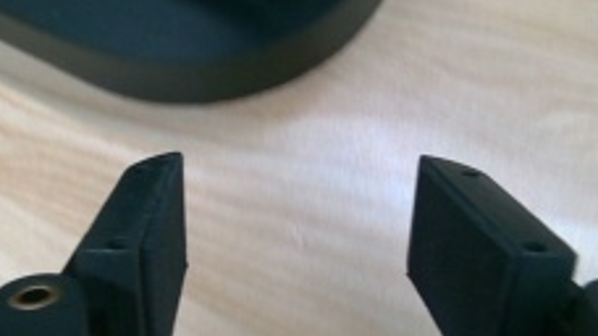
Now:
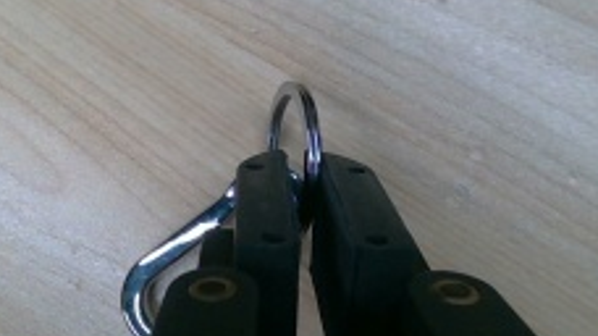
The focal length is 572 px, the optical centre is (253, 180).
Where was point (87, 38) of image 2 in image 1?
hidden
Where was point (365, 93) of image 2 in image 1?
[256, 312]
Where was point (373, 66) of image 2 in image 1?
[260, 293]
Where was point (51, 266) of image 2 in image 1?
out of view
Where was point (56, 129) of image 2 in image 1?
out of view
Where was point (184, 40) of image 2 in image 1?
hidden
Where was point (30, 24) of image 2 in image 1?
[15, 278]
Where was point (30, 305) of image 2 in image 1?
out of view
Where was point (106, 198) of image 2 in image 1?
out of view
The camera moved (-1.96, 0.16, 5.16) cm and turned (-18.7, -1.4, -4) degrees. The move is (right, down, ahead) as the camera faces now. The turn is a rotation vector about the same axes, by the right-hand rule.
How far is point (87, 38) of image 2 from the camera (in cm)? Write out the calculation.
Match in image 1: hidden, so can't triangulate
Estimated depth ≈ 12.8 cm
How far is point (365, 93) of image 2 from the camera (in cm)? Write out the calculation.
Match in image 1: (256, 312)
Lens distortion: small
Without the rotation = (256, 312) rotated by (18.7, 1.4, 4) degrees = (267, 123)
Parallax in x = 267 − 365 = -98 px
Pixels from centre = 267 − 253 = 14 px
Depth = (focal length × move right − pixels from centre × move ahead) ÷ parallax = (572 × (-1.96) − 14 × 5.16) ÷ (-98) = (-1121.12 − 72.24) ÷ (-98) = -1193.36 ÷ (-98) = 12.2 cm
